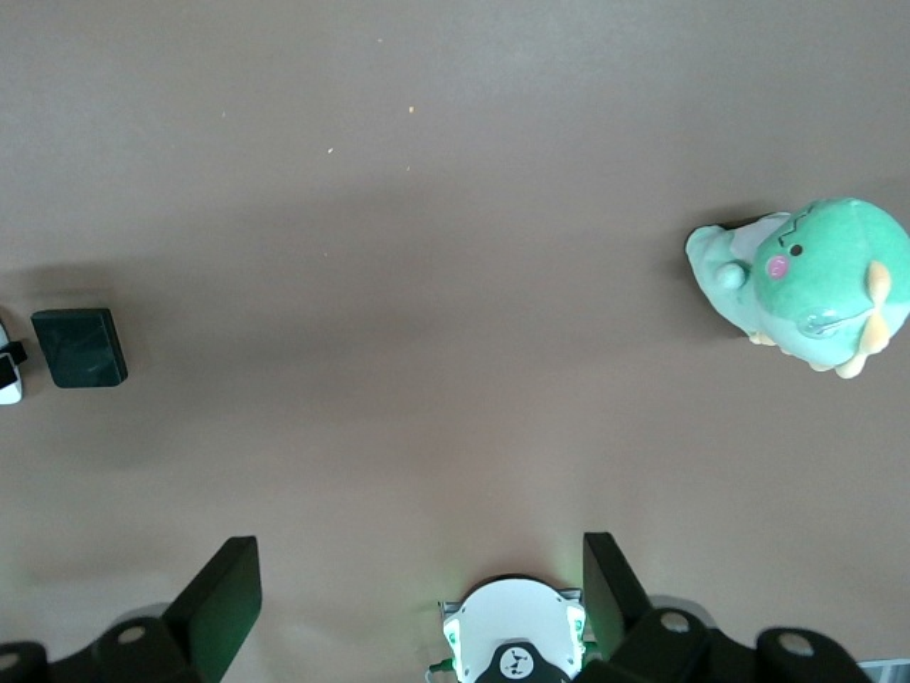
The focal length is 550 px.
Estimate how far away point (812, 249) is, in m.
0.382
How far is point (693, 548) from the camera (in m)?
0.692
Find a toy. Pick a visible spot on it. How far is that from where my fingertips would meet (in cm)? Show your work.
Where the fingertips would meet: at (422, 544), depth ≈ 16.4 cm
Toy: at (814, 281), depth ≈ 38.2 cm
Forward = object depth − fingertip depth = 38.2 − 16.4 = 21.8 cm
Right of the fingertips ≈ 26.0 cm
Down from the fingertips ≈ -10.4 cm
Total distance = √(forward² + right² + down²) = √(21.8² + 26.0² + (-10.4)²) = 35.5 cm
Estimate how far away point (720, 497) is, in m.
0.660
